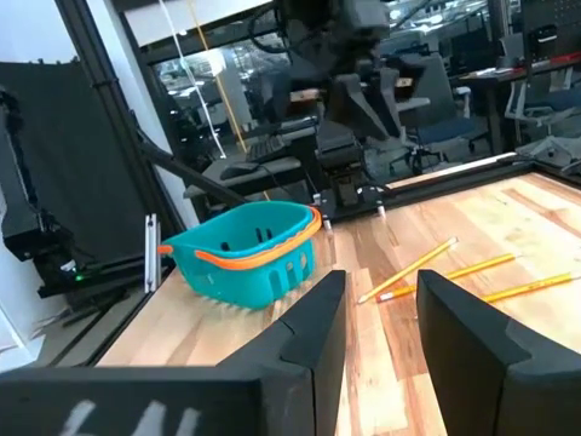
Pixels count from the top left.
Compute the distance along the gripper's forward axis from the finger tips to the teal basket seen at [242, 256]. (in inches) Number only. -> 12.8
Figure out whether the teal basket seen at [242, 256] lies left or right of the hand. -> left
